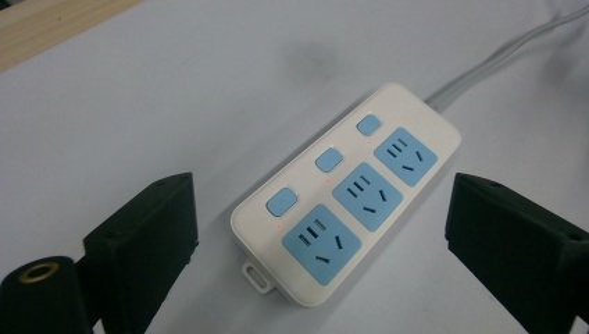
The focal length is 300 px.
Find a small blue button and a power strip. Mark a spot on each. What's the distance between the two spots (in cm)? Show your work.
Small blue button: at (282, 201), depth ≈ 17.9 cm
Power strip: at (310, 223), depth ≈ 17.5 cm
Gap in the image plane ≈ 2.0 cm
Depth gap = 17.9 − 17.5 = 0.4 cm
Distance = √(gap in the image plane² + depth gap²) = √(2.0² + 0.4²) = 2.0 cm
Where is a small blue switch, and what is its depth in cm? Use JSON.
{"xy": [368, 124], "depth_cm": 21.1}
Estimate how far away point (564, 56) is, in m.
0.321
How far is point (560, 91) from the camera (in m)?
0.296
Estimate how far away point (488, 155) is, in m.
0.250
